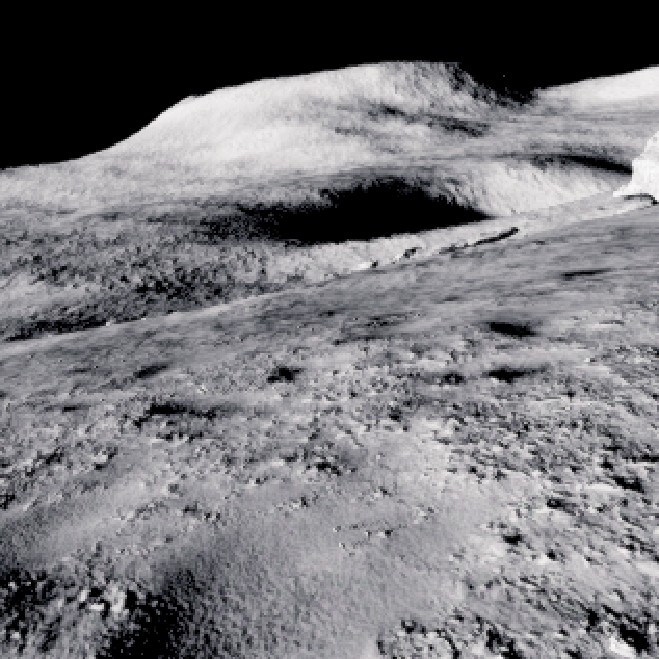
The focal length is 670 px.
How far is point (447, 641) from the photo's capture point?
184 centimetres

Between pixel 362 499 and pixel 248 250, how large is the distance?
76371 mm

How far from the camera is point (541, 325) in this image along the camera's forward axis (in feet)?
17.2

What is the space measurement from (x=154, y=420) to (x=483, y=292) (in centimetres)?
584

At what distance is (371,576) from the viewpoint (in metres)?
2.28

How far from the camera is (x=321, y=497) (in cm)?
305

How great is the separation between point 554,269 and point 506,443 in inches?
336

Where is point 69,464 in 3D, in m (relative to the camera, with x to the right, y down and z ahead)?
(-1.64, 0.87, 4.47)

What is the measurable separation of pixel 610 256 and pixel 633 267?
2763 millimetres

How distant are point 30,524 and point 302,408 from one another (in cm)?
182

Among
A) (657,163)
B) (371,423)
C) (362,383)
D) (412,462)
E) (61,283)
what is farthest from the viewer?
(61,283)

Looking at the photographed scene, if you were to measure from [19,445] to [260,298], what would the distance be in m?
12.3

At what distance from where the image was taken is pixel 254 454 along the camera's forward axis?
3.90 meters

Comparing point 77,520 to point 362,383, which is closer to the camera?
point 77,520

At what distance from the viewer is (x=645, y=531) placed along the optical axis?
2.12m

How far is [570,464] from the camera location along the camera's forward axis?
271cm

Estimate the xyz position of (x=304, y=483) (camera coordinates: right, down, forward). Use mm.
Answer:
(-108, 756, 3278)

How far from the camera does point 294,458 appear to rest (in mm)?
3679

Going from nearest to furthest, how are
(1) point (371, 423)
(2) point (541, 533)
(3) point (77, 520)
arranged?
(2) point (541, 533) < (3) point (77, 520) < (1) point (371, 423)

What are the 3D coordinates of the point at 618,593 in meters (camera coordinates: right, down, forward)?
(0.85, 0.77, 1.86)

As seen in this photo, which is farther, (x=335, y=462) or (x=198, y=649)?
(x=335, y=462)

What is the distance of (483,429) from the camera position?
338 cm

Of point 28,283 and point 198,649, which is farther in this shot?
point 28,283
